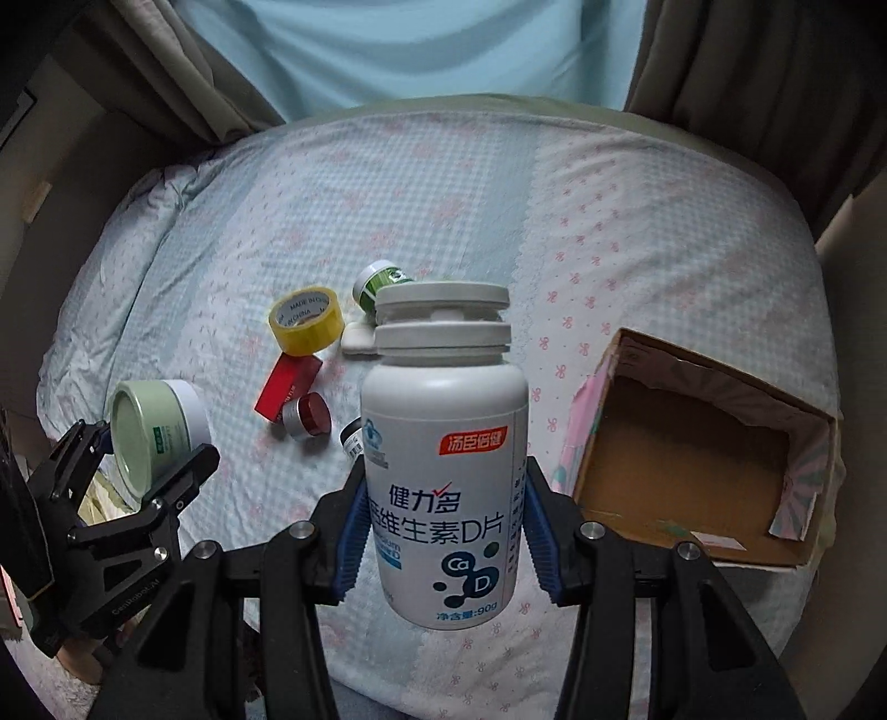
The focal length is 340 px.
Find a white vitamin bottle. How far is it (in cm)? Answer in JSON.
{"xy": [442, 403], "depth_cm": 8.1}
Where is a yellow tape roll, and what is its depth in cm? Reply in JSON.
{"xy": [306, 321], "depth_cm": 40.8}
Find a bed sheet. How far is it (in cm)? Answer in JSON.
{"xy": [605, 229], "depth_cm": 39.3}
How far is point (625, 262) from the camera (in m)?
0.376
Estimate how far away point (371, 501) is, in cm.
9.6
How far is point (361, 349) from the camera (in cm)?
41.1
